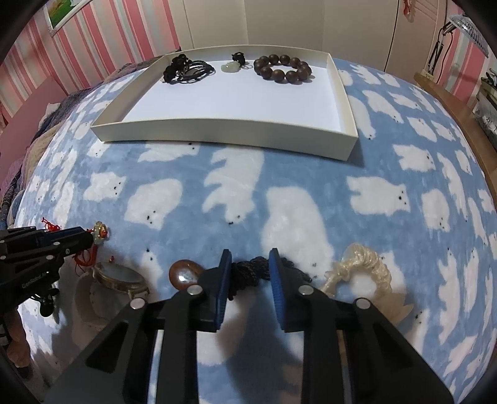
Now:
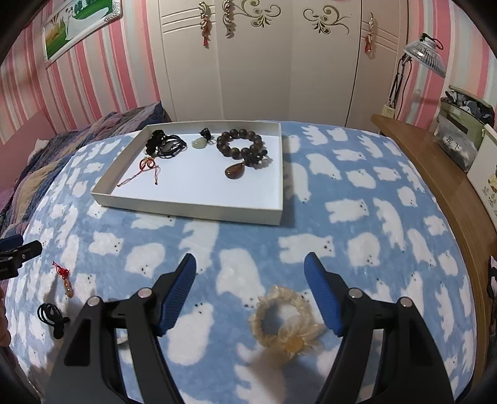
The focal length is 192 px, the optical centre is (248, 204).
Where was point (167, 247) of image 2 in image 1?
[185, 183]
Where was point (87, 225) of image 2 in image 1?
[85, 167]
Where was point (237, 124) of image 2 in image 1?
[277, 49]
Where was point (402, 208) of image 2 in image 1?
[461, 172]
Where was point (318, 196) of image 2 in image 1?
[384, 136]
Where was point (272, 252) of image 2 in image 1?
[340, 196]
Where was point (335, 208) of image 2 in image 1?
[404, 154]
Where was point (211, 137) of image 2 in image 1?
[246, 63]
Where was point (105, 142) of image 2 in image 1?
[116, 81]
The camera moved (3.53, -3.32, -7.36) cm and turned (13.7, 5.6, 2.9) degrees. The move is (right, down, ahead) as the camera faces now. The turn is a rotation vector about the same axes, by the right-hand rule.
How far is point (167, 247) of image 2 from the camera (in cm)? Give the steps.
Match in image 1: (185, 183)
Lens distortion: too large to triangulate
Depth ≈ 23.4 cm
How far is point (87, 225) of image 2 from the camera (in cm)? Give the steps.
Match in image 1: (85, 167)
Lens distortion: too large to triangulate
Depth ≈ 25.2 cm
